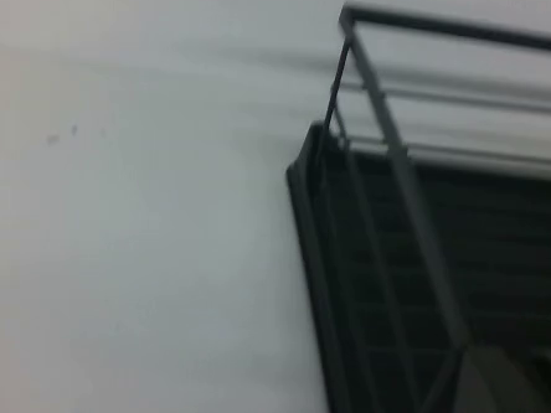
In camera coordinates, the surface at (145, 87) has a depth of 0.60 m.
The surface at (379, 222) is at a depth of 0.53 m.
The camera depth at the surface at (406, 344) is 0.44 m.
The surface at (47, 168) appears at a camera distance of 0.50 m.
Along the camera's viewing axis, the surface at (188, 196) is 0.51 m out.
The camera sees the surface at (525, 323) at a depth of 0.49 m.
